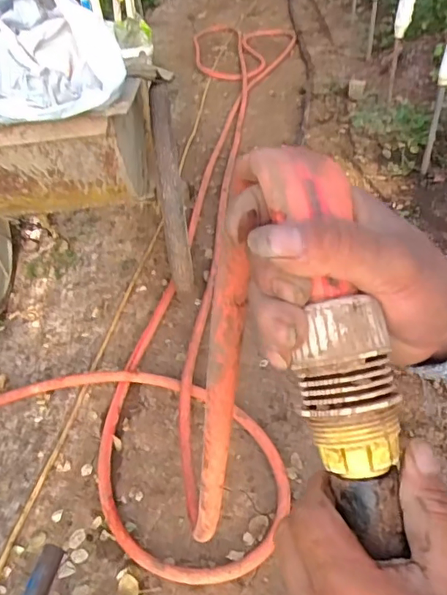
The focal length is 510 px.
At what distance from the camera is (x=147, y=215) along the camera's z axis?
232.1 cm

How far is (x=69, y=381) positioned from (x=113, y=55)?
0.908 meters

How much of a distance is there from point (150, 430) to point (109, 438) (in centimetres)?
11.9

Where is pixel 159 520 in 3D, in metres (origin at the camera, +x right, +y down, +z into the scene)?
(-0.154, 0.539, 1.213)

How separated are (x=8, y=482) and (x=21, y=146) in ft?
2.821

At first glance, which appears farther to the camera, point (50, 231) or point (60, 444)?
point (50, 231)

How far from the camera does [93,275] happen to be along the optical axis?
2.000 metres

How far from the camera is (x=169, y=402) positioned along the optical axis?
1.491 meters

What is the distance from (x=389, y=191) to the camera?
91.04 inches

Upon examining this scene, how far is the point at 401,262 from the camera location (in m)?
0.219

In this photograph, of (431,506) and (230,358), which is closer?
(431,506)

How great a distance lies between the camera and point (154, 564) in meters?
1.120

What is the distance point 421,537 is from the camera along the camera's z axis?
20.6 cm

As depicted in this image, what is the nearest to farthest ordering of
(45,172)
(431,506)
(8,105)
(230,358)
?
(431,506) → (230,358) → (8,105) → (45,172)

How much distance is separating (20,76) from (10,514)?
1.046m

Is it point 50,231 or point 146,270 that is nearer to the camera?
point 146,270

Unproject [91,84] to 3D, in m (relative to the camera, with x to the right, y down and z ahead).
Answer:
(-0.303, -0.487, 1.171)

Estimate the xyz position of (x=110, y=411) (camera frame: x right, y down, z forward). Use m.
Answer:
(-0.325, 0.328, 1.455)

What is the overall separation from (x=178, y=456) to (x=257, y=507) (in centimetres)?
24.9

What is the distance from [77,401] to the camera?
151.4 centimetres

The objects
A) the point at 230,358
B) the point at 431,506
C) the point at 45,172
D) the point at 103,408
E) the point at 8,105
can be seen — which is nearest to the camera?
the point at 431,506

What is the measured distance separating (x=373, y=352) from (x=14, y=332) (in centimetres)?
173.0

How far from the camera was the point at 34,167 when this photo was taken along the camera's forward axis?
1.286m
